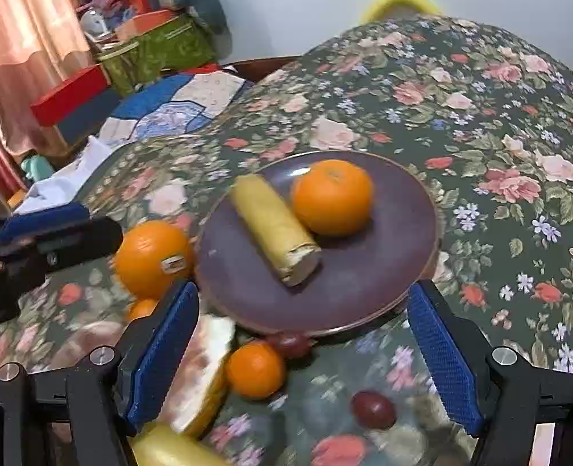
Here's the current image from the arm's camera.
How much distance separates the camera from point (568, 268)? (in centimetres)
That's 21.0 centimetres.
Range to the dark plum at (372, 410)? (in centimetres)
About 17.0 centimetres from the camera.
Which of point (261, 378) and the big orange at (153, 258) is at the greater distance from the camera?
Farther: the big orange at (153, 258)
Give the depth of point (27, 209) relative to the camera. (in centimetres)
Somewhere near 68.8 centimetres.
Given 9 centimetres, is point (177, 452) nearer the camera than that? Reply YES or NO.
NO
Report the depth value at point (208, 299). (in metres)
It's 0.270 metres away.
